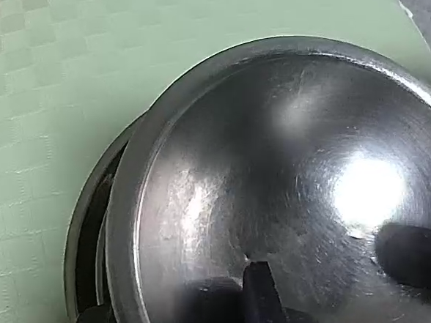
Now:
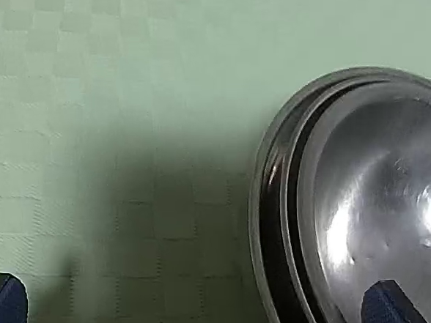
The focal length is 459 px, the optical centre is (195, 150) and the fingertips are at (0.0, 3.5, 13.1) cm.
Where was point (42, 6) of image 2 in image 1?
out of view
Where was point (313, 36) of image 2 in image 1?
[178, 34]
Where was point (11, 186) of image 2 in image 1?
out of view
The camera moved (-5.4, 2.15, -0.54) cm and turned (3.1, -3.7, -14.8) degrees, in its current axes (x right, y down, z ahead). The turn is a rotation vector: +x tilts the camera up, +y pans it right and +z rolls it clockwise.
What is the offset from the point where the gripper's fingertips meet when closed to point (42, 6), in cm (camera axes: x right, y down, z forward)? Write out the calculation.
Match in image 1: out of view, so can't triangulate
Depth by eye ≈ 25.6 cm
Right of the camera ≈ -9.2 cm
Down from the camera ≈ -8.7 cm
From the fingertips = (right, down, depth) - fingertips = (-9.2, -8.7, 25.6) - (0.0, 3.5, 13.1) = (-9.2, -12.2, 12.5) cm
If I closed now, would that point be between the fingertips? no
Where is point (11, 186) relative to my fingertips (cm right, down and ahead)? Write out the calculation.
Match in image 1: out of view, so can't triangulate
Depth by eye ≈ 19.5 cm
Right of the camera ≈ -8.3 cm
Down from the camera ≈ 1.6 cm
From the fingertips = (right, down, depth) - fingertips = (-8.3, 1.6, 19.5) - (0.0, 3.5, 13.1) = (-8.3, -1.9, 6.4) cm
If I closed now, would that point be between the fingertips? no
